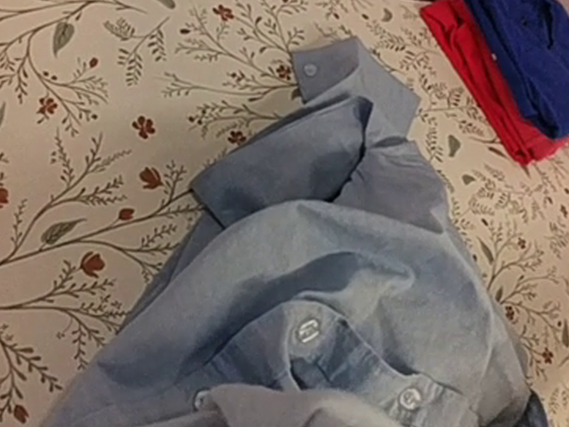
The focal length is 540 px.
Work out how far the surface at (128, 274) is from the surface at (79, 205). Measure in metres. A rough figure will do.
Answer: roughly 0.05m
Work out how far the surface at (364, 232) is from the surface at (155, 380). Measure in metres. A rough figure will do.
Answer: roughly 0.16m
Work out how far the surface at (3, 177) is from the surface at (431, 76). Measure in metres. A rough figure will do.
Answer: roughly 0.45m
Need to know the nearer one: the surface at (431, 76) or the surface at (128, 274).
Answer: the surface at (128, 274)
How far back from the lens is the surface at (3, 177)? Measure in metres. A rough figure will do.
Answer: roughly 0.30m
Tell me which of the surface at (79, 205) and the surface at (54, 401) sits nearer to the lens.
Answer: the surface at (54, 401)
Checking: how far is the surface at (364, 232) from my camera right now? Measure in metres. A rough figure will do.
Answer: roughly 0.34m
